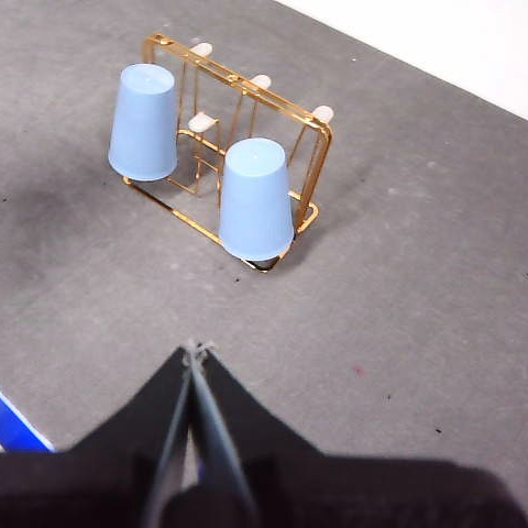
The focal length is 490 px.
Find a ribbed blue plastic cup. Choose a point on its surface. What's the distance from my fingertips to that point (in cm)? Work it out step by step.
Where the fingertips would meet: at (196, 358), depth: about 13.4 cm
Ribbed blue plastic cup: at (142, 140), depth: about 52.0 cm
Forward = object depth - fingertip depth = 52.0 - 13.4 = 38.6 cm
Right of the fingertips: about -5.7 cm
Down from the fingertips: about -15.4 cm
Straight-line distance = sqrt(forward^2 + right^2 + down^2) = sqrt(38.6^2 + (-5.7)^2 + (-15.4)^2) = 41.9 cm
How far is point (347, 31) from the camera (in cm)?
83.8
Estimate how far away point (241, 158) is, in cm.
46.5
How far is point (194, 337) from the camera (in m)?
0.516
